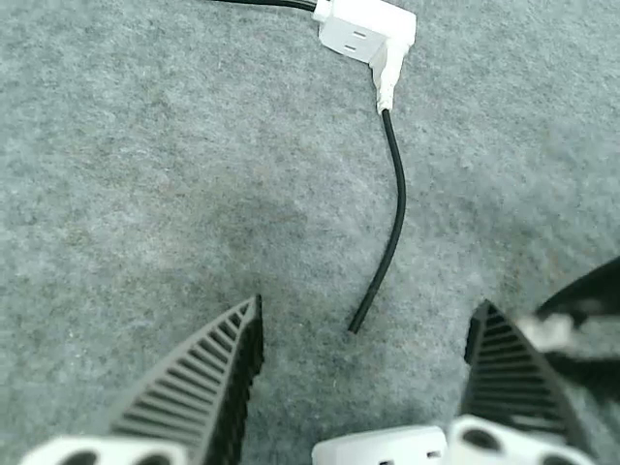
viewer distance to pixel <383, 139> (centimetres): 24.0
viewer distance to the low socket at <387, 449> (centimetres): 14.9
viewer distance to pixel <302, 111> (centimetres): 22.7
